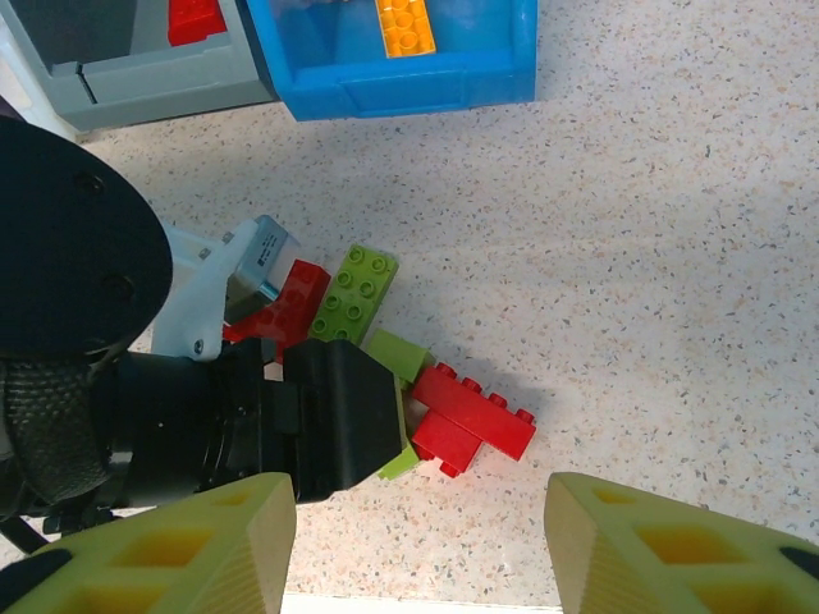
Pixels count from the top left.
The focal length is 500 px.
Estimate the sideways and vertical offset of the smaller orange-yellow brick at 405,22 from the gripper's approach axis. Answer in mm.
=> Move the gripper 7 mm left and 98 mm up.
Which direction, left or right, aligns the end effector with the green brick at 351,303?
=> Left!
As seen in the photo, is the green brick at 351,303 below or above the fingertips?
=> The green brick at 351,303 appears above the fingertips in the photo.
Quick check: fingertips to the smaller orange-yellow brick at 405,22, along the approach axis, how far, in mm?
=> Estimated 303 mm.
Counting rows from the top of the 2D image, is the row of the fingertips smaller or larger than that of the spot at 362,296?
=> The row number is larger for the fingertips.
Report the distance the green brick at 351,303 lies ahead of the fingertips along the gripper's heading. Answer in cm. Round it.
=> 21 cm forward.
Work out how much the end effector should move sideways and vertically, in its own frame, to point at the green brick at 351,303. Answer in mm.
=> To line the gripper up with the green brick at 351,303 in its own frame, it should move 39 mm left and 58 mm down.
